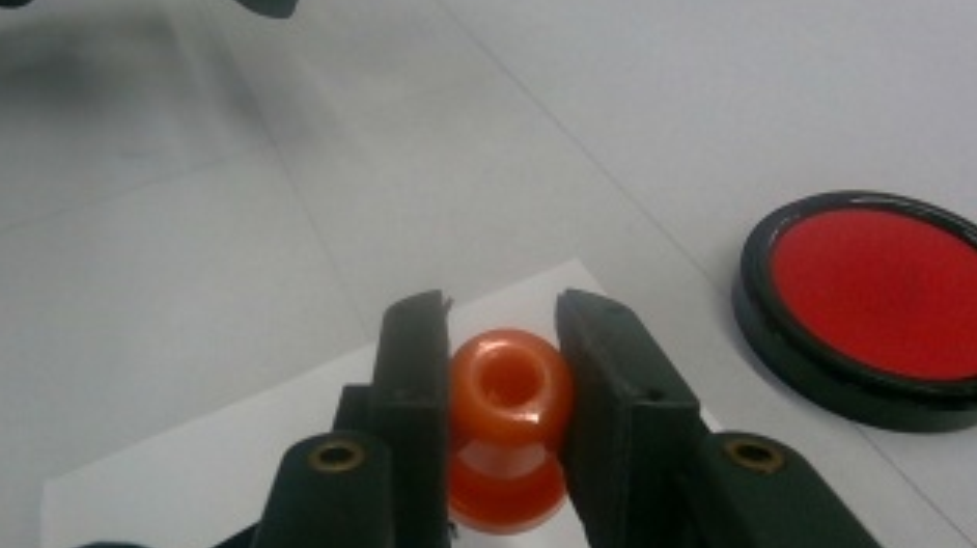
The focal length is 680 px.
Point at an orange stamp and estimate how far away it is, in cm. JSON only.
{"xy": [505, 425], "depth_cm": 8.6}
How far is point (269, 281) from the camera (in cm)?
19.8
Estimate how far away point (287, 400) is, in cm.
17.1
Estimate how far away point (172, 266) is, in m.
0.204
